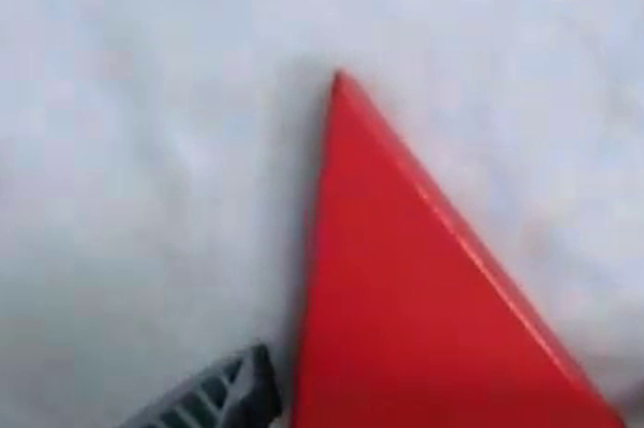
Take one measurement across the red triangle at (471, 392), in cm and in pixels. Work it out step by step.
True span ≈ 4.2 cm
Edges: (297, 372), (610, 408)
Span in the image = √((610 − 297)² + (408 − 372)²) = 315 px
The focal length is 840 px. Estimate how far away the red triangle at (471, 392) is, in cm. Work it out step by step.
Distance = focal length × true span ÷ span in the image = 840 × 4.2 ÷ 315 = 11.2 cm
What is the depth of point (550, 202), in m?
0.109
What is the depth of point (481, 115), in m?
0.105
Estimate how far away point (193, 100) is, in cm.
10.7
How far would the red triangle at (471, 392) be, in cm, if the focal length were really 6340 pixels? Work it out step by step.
Distance = focal length × true span ÷ span in the image = 6340 × 4.2 ÷ 315 = 84.5 cm
